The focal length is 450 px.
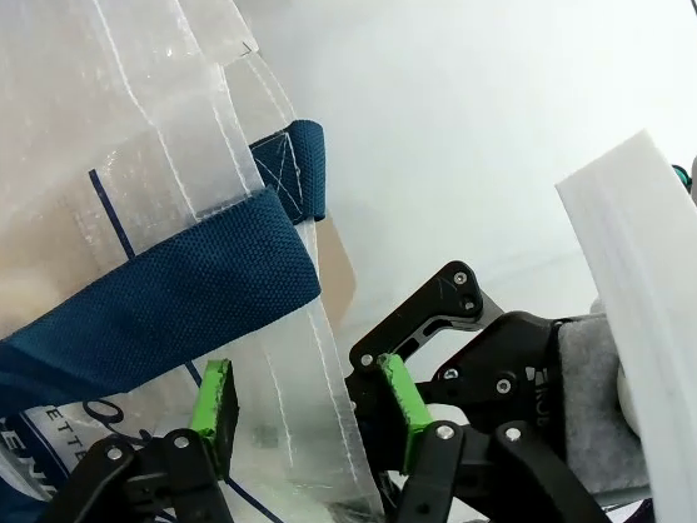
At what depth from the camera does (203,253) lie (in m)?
0.123

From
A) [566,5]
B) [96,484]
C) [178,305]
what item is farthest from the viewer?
[566,5]

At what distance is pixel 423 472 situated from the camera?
9.0cm

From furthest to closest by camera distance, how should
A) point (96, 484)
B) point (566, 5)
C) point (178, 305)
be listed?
point (566, 5) → point (178, 305) → point (96, 484)

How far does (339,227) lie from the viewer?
1.228 m

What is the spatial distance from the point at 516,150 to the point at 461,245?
296mm

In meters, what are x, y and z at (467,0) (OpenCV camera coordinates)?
(0.300, -0.656, 0.985)

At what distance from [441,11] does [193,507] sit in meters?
1.173

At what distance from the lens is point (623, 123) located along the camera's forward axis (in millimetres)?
1051

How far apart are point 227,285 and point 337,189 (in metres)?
1.088

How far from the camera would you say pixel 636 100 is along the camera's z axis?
3.362 feet

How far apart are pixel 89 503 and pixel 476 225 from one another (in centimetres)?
118.3

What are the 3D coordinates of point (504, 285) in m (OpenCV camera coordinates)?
(0.442, 0.068, 1.226)

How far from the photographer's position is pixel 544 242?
3.864 feet

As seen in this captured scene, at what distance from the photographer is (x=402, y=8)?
1009 millimetres

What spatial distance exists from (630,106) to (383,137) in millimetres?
700

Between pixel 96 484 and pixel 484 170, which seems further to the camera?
pixel 484 170

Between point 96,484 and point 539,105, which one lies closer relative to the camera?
point 96,484

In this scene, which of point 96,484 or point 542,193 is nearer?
point 96,484

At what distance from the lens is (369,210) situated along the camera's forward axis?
3.938ft

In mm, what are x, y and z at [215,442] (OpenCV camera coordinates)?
(-34, 46, 106)

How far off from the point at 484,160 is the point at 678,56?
27.12 inches

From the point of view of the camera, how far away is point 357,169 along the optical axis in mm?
1167
